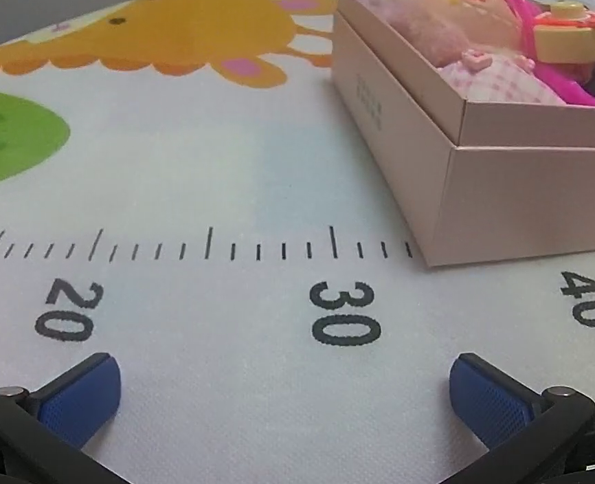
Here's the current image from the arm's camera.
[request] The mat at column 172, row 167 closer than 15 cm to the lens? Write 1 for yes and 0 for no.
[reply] 0
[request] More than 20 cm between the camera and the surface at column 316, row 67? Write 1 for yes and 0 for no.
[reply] 1
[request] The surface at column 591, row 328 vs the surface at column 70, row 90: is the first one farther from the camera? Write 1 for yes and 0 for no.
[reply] 0
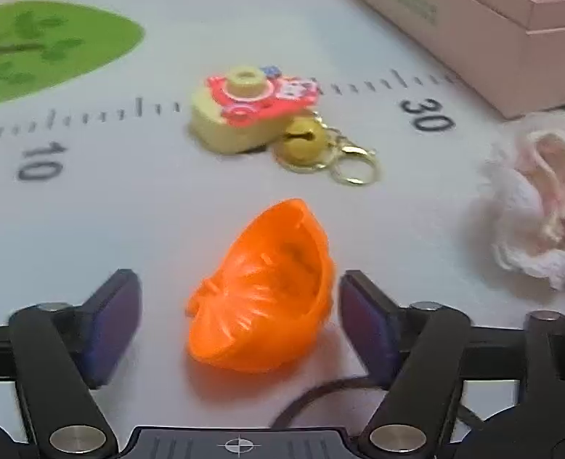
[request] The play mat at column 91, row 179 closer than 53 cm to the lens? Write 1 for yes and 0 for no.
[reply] 1
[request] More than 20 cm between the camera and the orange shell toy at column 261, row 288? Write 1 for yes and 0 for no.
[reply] 0
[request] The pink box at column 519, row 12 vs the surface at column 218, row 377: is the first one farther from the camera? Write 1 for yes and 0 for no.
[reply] 1
